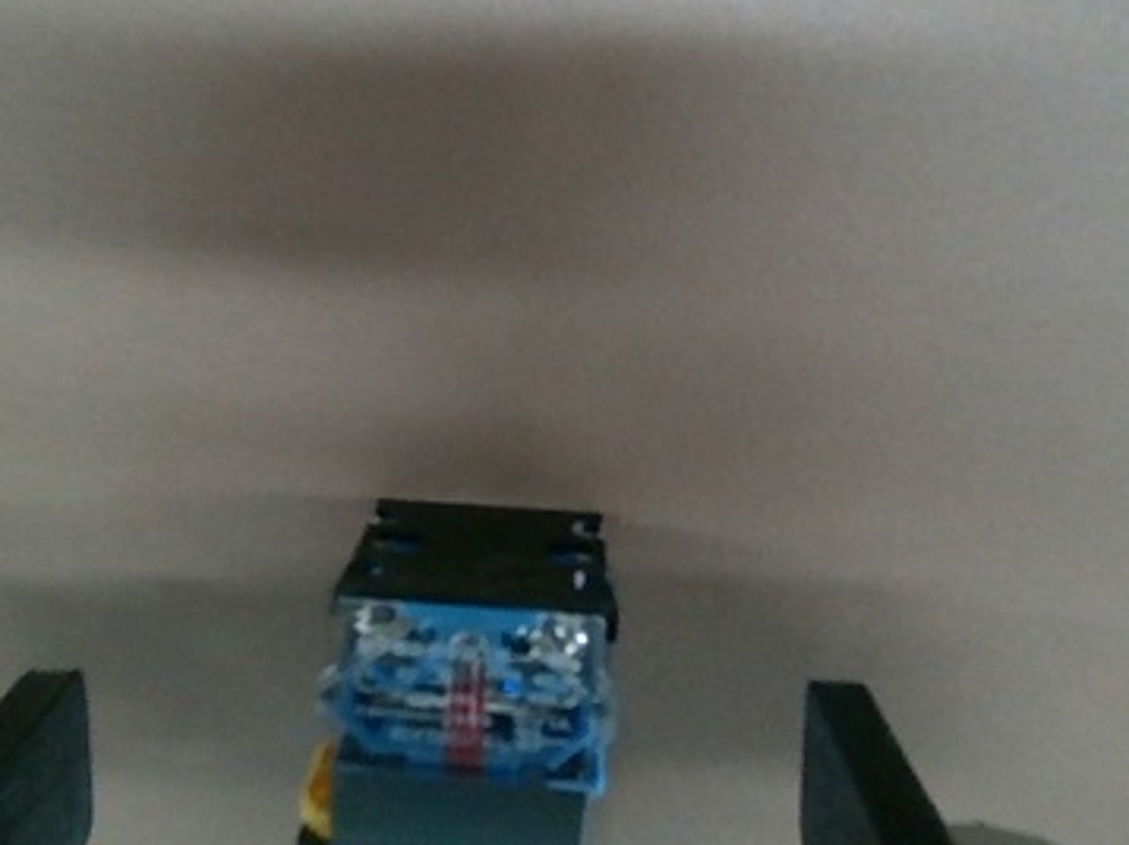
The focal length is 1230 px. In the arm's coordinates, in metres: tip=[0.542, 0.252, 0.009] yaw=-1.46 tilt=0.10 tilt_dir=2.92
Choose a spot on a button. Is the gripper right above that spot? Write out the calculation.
Button: at (468, 688)
Spot straight below the gripper: (457, 710)
Offset right in the image ≈ 0.002 m
Offset up in the image ≈ 0.013 m
Image right, in the arm's axes = (cos(yaw), sin(yaw)) = (cos(-1.46), sin(-1.46)) = (0.111, -0.994)
Image up, in the arm's axes = (-sin(yaw), cos(yaw)) = (0.994, 0.111)
Move = offset right × image right + offset up × image up = 0.002 × (0.111, -0.994) + 0.013 × (0.994, 0.111) = (0.013, -0.001) m
New position = tip + move = (0.542, 0.252) + (0.013, -0.001) = (0.555, 0.251) m
Distance to move = √(0.013² + (-0.001)²) = 0.013 m
Lined up (within 0.02 m)? 0.013 < 0.02, so yes
